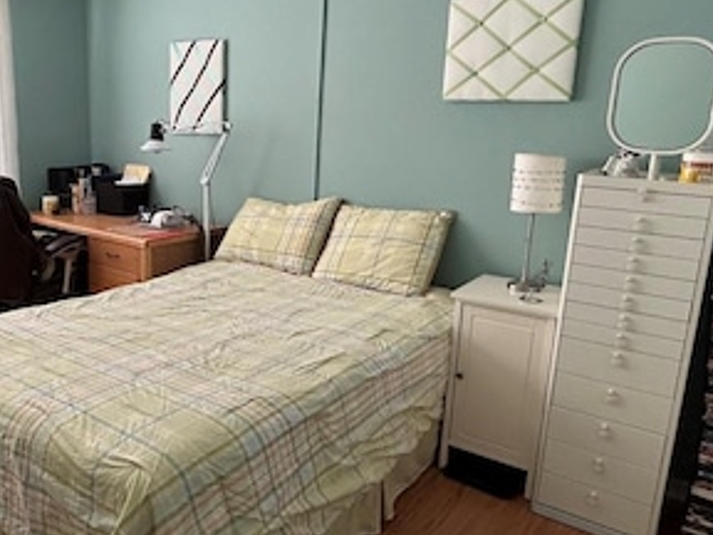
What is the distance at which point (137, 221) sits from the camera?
3.68 meters

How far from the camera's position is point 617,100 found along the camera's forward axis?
2.57m

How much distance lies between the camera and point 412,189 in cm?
313

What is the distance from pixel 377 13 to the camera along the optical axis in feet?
10.0

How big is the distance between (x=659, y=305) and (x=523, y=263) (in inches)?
29.1

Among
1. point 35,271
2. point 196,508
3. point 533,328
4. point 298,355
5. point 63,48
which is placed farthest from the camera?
point 63,48

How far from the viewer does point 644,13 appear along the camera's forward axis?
257 centimetres

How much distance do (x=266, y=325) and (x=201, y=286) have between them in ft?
2.12

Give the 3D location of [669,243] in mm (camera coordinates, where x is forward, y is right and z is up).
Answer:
(2144, 937, 78)

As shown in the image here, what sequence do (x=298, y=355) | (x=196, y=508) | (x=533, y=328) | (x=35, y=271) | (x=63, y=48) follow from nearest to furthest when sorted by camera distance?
(x=196, y=508), (x=298, y=355), (x=533, y=328), (x=35, y=271), (x=63, y=48)

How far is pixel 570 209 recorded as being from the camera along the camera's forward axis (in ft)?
9.04

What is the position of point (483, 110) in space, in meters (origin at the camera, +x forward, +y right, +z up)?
(2.90, 0.53, 0.70)

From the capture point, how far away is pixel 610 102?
2.57 m

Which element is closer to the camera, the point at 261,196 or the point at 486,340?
the point at 486,340

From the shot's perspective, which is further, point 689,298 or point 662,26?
point 662,26

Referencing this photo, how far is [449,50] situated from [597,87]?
2.08ft

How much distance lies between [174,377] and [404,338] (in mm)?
900

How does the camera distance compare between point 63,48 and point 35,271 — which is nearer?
point 35,271

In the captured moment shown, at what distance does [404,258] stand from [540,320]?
2.30 feet

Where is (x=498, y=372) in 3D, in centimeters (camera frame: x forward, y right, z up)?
(253, 51, -40)

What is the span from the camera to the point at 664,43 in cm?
242

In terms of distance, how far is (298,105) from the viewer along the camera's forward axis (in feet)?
11.0

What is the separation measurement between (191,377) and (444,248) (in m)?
1.61
